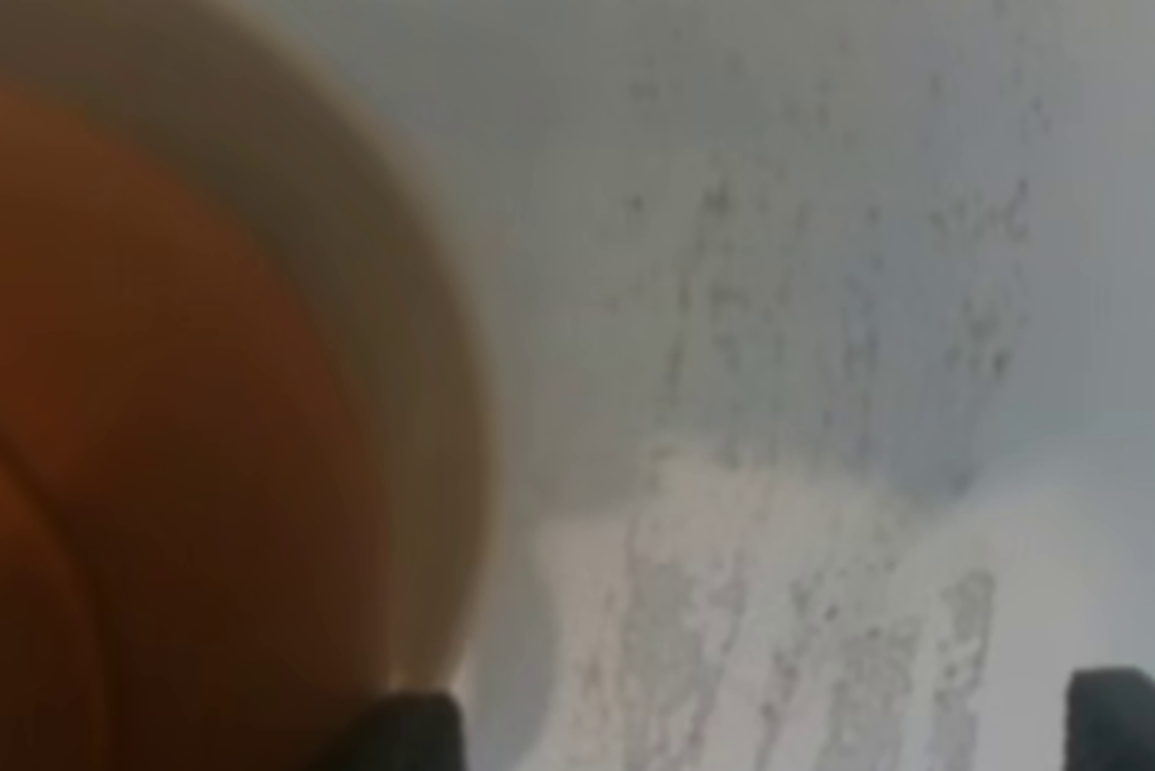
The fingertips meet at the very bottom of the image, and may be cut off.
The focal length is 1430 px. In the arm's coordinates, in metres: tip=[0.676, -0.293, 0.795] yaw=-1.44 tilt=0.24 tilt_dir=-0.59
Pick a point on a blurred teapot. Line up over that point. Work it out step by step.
Blurred teapot: pixel (75, 519)
Where the gripper would land: (661, 557)
Gap right in the picture ≈ -0.050 m
Gap up in the picture ≈ 0.024 m
Picture right, in the arm's axes = (cos(yaw), sin(yaw)) = (cos(-1.44), sin(-1.44)) = (0.130, -0.991)
Picture up, in the arm's axes = (-sin(yaw), cos(yaw)) = (0.991, 0.130)
Move = gap right × picture right + gap up × picture up = -0.050 × (0.130, -0.991) + 0.024 × (0.991, 0.130) = (0.017, 0.053) m
Target = tip + move = (0.676, -0.293) + (0.017, 0.053) = (0.693, -0.240) m
Distance to move = √(0.017² + 0.053²) = 0.056 m
Already lined up (within 0.02 m)? 0.056 ≥ 0.02, so no
